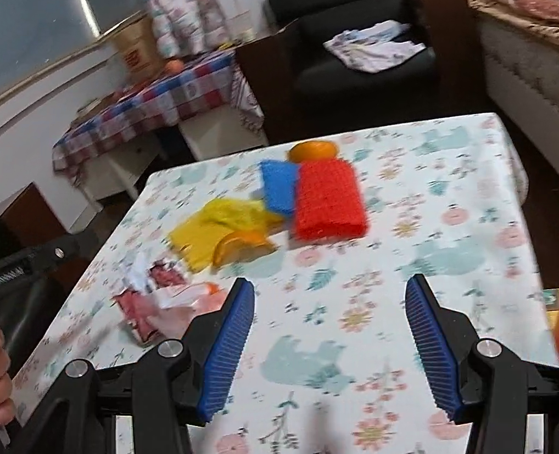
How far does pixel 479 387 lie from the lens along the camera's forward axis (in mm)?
62

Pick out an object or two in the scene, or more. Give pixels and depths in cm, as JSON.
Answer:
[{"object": "bare tablecloth", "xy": [383, 274], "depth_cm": 24.2}]

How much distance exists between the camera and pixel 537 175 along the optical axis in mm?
841

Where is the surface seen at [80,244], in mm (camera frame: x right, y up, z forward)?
(-147, -16, 218)

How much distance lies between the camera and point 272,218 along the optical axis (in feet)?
1.081

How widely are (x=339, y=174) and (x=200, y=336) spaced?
252 millimetres

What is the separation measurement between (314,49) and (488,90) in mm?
795

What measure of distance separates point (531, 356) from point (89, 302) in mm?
436

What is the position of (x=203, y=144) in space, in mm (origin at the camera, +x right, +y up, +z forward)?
(-368, 384, 1561)

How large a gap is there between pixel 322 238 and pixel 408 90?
1.044 metres

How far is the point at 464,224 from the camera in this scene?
240 mm

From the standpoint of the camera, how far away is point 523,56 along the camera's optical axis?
67.4 centimetres

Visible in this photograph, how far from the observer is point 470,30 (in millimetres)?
910

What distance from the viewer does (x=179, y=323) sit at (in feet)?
0.802

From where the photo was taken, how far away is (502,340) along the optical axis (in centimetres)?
16.1

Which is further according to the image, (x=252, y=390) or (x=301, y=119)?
(x=301, y=119)

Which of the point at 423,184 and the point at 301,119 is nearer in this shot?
the point at 423,184
